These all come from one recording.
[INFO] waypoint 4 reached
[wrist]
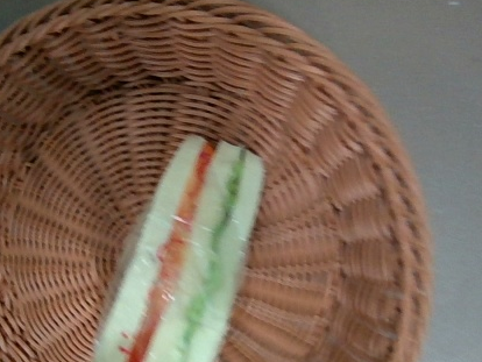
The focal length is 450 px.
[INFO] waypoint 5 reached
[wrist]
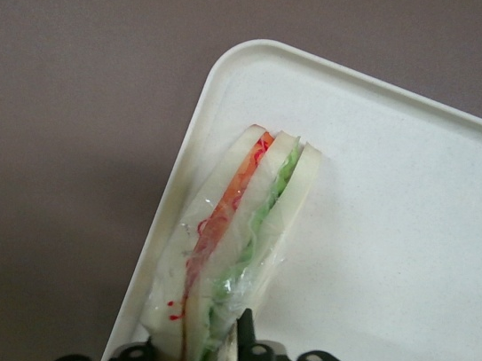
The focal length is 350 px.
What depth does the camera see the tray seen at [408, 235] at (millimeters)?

209 mm

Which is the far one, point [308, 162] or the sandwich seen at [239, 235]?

point [308, 162]

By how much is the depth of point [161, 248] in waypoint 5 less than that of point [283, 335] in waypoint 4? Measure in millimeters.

39 mm

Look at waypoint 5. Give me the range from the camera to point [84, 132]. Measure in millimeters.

238 mm

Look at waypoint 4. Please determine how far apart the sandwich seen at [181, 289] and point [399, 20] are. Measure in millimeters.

192 mm

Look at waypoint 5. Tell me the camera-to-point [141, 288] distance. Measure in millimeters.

234 mm

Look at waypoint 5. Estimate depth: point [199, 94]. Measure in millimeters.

226 mm

